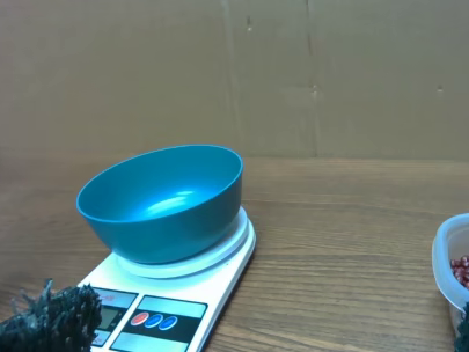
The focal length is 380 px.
Prompt: Is the deep bright-blue round bowl at (160,204) too wide to fit in the gripper, which opens to 200 millimeters?
A) No
B) Yes
Response: A)

Prompt: Toward the scale at (165,300), does the deep bright-blue round bowl at (160,204) need to move up or down in the image?
A) down
B) up
Response: A)

